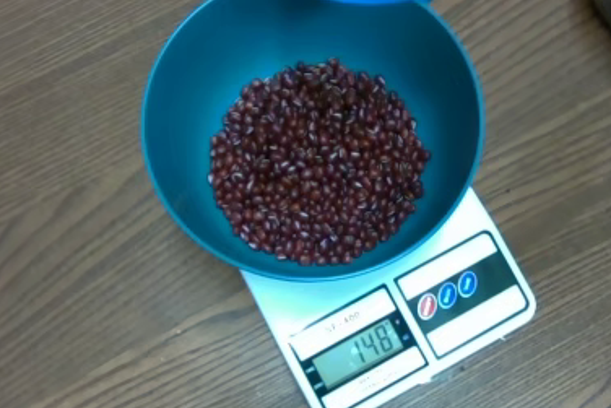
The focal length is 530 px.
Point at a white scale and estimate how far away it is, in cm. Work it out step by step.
Pixel: (377, 329)
Edge pixels: (283, 354), (503, 243)
Size in pixels = √((503 − 283)² + (354 − 243)²) = 246 px
Physical size ≈ 15.3 cm
Depth = focal length × physical size ÷ size in pixels = 530 × 15.3 ÷ 246 = 33.0 cm
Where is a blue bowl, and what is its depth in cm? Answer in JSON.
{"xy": [265, 26], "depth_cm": 29.9}
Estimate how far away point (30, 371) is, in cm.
33.1
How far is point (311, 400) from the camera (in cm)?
31.4
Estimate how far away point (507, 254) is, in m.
0.330
